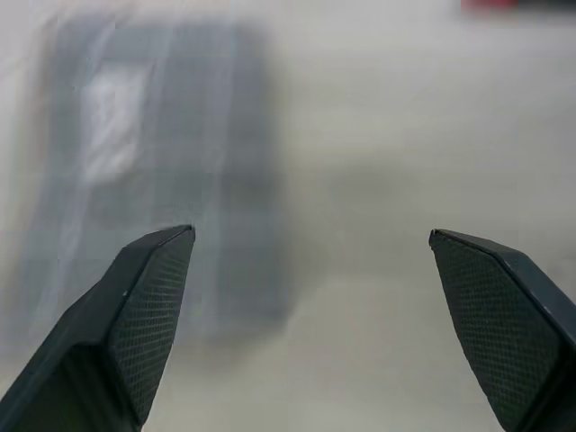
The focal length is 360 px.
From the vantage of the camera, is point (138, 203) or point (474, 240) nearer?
point (474, 240)

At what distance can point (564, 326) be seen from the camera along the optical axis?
5.7 cm

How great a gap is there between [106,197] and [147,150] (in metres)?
0.038

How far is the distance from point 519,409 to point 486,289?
0.074 feet

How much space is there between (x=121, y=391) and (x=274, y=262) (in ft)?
0.392

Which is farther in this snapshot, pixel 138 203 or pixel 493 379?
pixel 138 203

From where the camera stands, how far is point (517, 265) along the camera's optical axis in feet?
0.228

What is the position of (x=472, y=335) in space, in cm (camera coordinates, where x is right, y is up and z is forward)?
(4.3, -2.7, 8.0)

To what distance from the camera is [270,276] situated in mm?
174

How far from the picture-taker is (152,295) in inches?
2.80

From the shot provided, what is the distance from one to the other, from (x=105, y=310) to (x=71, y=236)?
0.168 meters

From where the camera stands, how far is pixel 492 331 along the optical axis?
7.2cm

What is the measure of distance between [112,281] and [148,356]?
17 millimetres

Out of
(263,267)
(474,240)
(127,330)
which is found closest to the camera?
(127,330)

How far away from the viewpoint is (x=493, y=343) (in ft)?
0.236

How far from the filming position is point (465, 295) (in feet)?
0.274

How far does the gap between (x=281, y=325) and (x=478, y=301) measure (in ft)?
0.321

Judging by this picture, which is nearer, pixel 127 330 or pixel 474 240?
pixel 127 330

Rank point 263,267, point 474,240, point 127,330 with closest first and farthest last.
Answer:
point 127,330 < point 474,240 < point 263,267

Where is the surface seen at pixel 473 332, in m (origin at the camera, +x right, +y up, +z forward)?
(0.043, -0.026, 0.079)

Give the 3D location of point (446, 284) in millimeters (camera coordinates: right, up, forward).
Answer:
(43, -18, 94)

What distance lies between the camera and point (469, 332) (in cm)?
8.2

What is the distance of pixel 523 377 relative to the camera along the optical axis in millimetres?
63
